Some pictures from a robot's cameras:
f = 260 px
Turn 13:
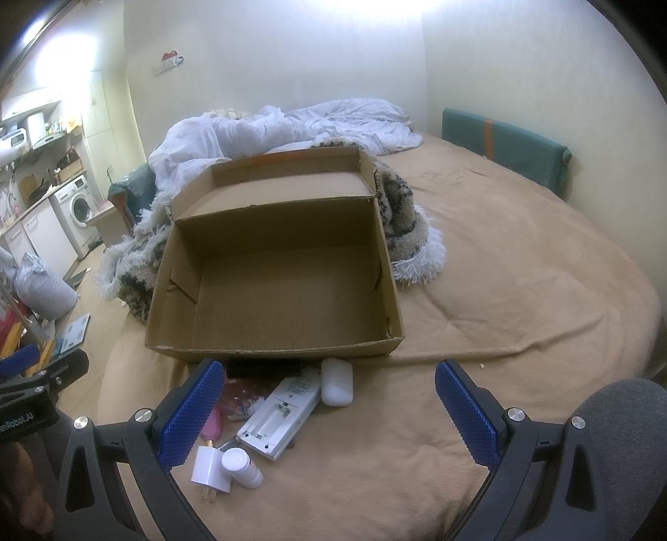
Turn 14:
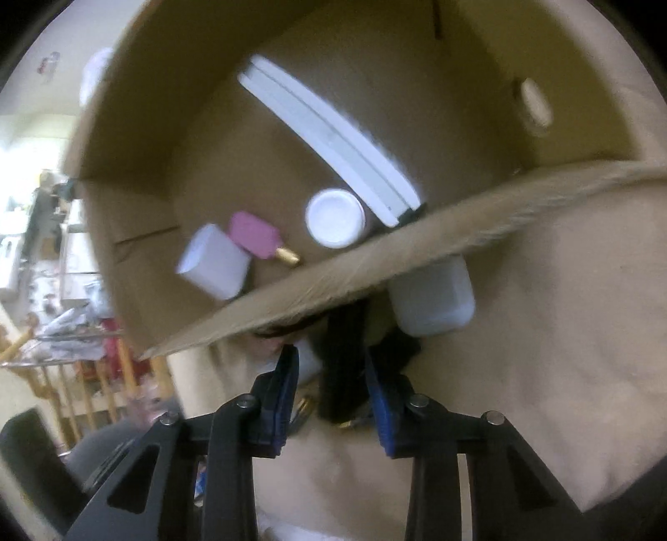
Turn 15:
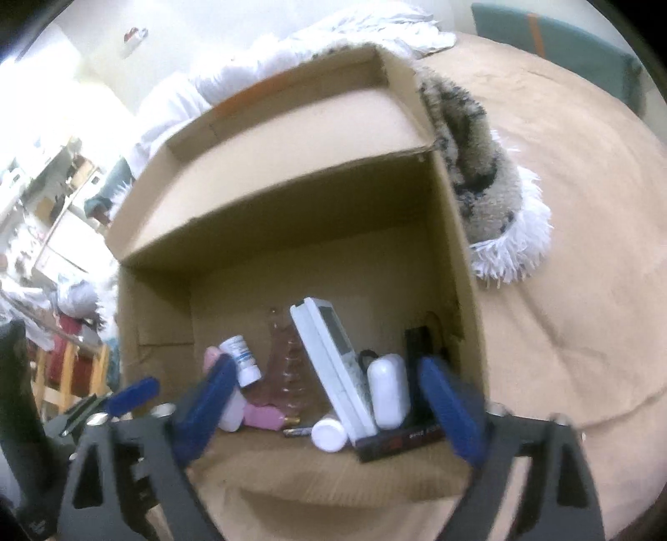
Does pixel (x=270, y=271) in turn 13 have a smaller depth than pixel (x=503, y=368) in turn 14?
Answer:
Nope
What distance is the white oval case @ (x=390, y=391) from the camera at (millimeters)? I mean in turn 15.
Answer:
Approx. 163 mm
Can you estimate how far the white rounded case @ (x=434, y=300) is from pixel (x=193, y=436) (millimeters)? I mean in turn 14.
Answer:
Approx. 110 mm
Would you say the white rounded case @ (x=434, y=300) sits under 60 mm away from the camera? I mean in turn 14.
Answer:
Nope
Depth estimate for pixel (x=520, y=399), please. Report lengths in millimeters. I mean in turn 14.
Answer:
Approx. 95 mm
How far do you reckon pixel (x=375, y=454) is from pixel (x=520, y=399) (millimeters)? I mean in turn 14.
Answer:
Approx. 97 mm
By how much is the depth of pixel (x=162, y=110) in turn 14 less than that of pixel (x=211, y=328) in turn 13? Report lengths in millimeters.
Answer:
211 mm
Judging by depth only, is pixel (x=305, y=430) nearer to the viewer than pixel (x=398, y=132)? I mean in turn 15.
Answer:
Nope
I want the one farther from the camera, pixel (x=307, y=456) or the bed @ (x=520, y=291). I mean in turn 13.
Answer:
The bed @ (x=520, y=291)
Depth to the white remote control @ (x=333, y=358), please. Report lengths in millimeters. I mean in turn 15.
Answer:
Approx. 174 mm
